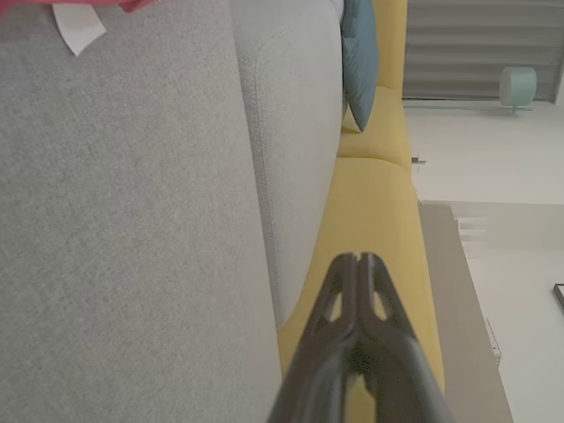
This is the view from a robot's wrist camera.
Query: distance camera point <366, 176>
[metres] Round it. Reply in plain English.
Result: Judging by eye, point <366, 176> is 1.6m from the camera.
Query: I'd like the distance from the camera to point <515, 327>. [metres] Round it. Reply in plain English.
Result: Judging by eye, point <515, 327> is 1.6m from the camera.
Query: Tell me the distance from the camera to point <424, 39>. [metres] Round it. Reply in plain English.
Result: Point <424, 39> is at a depth of 3.5m.
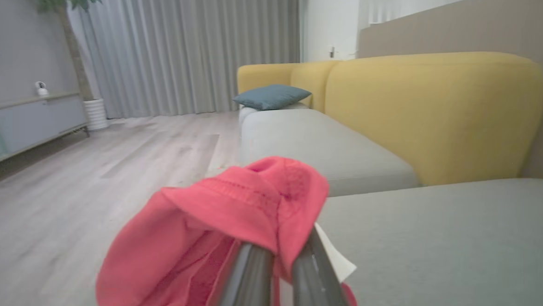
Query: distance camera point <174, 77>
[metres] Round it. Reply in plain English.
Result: Judging by eye, point <174, 77> is 3.5m from the camera.
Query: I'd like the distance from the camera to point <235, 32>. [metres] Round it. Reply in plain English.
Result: Judging by eye, point <235, 32> is 3.5m from the camera.
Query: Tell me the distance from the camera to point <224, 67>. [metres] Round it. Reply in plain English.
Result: Point <224, 67> is at a depth of 3.6m.
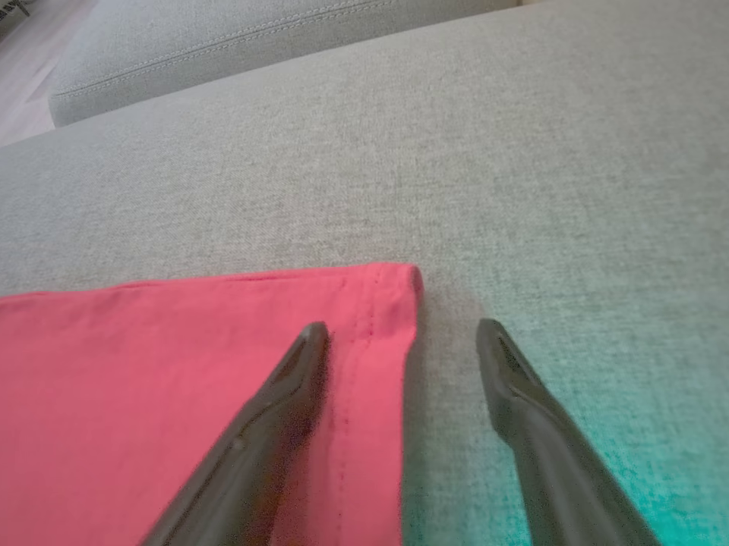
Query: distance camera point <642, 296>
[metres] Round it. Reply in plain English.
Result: Judging by eye, point <642, 296> is 0.1m from the camera.
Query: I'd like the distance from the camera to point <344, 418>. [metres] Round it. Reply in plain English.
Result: Judging by eye, point <344, 418> is 0.1m from the camera.
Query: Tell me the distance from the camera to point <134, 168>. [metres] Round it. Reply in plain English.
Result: Point <134, 168> is at a depth of 0.2m.
